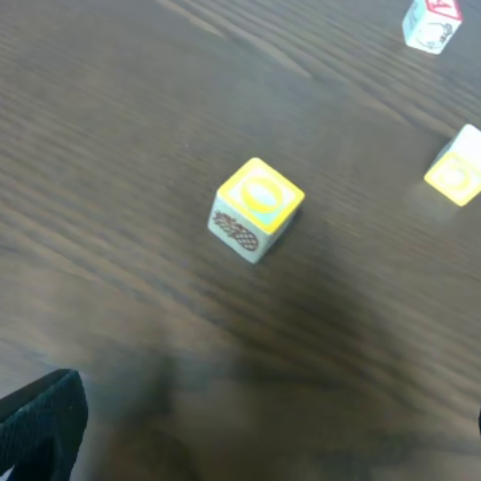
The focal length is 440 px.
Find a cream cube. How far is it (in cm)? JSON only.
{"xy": [432, 19], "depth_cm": 31.5}
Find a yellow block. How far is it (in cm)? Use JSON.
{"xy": [257, 191], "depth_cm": 19.0}
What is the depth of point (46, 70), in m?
0.23
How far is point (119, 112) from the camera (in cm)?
22.7
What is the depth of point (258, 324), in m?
0.20
